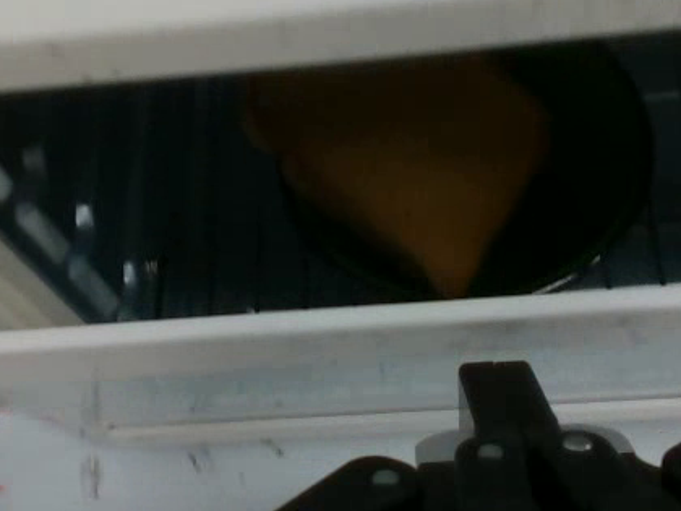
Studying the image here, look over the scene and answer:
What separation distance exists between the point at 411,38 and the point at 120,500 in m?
0.356

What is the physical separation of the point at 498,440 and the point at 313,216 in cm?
29.0

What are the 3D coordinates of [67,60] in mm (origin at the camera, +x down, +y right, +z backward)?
(-40, -56, -207)

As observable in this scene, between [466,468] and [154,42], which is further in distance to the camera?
[154,42]

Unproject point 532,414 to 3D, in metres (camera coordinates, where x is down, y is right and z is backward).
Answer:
(0.027, 0.032, -0.164)

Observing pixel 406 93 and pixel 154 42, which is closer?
pixel 154 42

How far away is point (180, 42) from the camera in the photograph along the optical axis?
202 millimetres

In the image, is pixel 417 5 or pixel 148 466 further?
pixel 148 466

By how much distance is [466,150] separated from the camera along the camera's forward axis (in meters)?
0.433

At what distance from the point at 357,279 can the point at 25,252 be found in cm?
15.3

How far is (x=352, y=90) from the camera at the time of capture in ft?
1.428

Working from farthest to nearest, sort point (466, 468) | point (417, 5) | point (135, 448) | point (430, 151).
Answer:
point (135, 448), point (430, 151), point (417, 5), point (466, 468)

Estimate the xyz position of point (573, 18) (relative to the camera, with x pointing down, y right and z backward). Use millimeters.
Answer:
(-47, 46, -196)

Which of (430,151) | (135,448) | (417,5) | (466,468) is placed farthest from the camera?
(135,448)

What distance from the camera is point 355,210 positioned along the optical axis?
421mm

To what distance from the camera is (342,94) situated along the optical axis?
17.12 inches

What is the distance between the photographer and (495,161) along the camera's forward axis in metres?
0.436

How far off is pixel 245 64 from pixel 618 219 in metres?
0.227

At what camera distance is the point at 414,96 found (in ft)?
1.430

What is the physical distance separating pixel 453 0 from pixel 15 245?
169mm

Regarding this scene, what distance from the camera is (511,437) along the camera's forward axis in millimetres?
150

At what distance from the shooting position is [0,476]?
0.505 metres

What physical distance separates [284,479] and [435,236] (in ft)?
0.498
